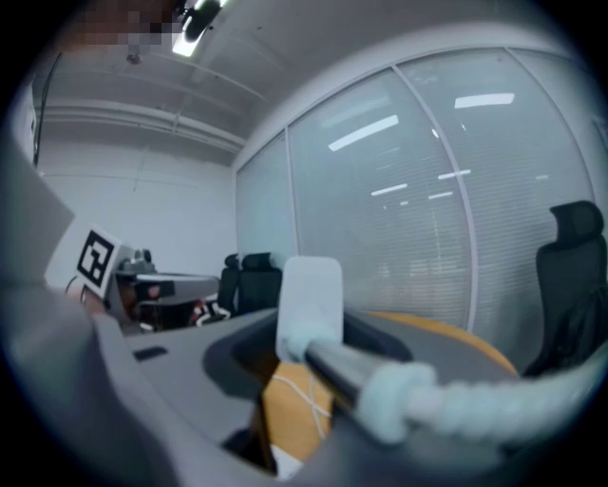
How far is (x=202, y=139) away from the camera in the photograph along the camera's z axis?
140.9 centimetres

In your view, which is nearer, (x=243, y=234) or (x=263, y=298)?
(x=263, y=298)

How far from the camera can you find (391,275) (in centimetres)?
68.9

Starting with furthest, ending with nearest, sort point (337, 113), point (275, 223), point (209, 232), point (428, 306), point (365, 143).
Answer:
point (209, 232), point (275, 223), point (337, 113), point (365, 143), point (428, 306)

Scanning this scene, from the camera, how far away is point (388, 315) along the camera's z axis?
651mm

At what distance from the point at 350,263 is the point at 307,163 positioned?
82.8 centimetres

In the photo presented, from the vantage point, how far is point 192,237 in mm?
1525

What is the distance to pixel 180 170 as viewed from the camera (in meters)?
1.47

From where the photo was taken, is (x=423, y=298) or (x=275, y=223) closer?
(x=423, y=298)

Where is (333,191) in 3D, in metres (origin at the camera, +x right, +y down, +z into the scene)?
(0.177, -0.320, 0.911)

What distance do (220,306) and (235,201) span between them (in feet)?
4.64

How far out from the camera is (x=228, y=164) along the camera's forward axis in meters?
2.00

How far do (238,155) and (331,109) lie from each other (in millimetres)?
1607

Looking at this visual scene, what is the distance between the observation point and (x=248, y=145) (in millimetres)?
1710

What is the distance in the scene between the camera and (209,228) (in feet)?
5.55

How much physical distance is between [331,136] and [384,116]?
0.40 meters

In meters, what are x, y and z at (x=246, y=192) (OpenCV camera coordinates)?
(-0.764, -0.593, 1.665)

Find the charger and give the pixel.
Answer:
[309, 295]
